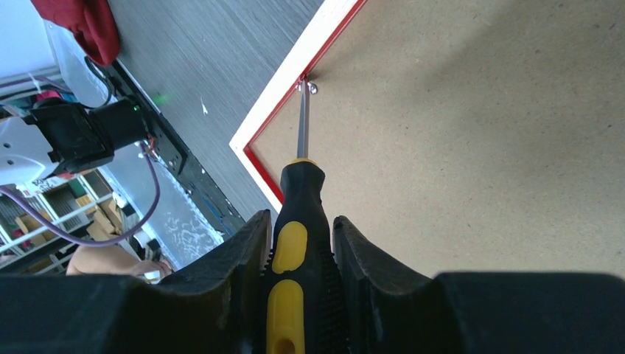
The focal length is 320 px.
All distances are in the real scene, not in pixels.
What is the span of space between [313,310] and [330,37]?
0.538 feet

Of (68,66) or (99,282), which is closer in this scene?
(99,282)

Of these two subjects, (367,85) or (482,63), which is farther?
(367,85)

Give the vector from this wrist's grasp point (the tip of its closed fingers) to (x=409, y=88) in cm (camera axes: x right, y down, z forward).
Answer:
(6.1, -7.1, 3.2)

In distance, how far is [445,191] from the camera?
7.80 inches

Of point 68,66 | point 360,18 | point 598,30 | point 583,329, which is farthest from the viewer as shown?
point 68,66

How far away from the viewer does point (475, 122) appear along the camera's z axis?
0.166 meters

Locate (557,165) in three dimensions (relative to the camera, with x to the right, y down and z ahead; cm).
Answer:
(11.9, -0.7, 15.1)

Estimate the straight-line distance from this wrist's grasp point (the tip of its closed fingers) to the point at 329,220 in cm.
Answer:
14.4

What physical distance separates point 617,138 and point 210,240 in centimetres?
53.9

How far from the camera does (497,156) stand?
167 millimetres

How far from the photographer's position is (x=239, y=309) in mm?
72

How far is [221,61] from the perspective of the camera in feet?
0.986

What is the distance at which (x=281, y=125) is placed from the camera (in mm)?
272

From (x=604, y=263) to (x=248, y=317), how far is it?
180 millimetres

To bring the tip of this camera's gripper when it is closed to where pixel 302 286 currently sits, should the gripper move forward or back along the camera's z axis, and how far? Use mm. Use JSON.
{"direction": "back", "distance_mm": 47}

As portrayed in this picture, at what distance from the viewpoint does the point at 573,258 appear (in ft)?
0.545

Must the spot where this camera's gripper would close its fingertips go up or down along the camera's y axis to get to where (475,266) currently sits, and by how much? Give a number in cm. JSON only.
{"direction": "down", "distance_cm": 3.9}

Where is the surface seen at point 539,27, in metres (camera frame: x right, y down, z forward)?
(0.096, -0.064, 0.131)

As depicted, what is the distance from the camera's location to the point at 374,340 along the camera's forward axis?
0.061 meters

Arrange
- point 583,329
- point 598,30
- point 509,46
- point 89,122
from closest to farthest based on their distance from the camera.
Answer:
point 583,329 → point 598,30 → point 509,46 → point 89,122

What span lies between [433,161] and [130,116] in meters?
0.422

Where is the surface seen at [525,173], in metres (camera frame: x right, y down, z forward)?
(0.111, -0.004, 0.162)

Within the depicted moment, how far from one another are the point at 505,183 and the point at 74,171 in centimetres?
46.2

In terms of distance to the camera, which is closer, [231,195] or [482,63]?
[482,63]

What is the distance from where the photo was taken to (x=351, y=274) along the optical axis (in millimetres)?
77

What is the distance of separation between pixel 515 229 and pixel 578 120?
2.71 inches
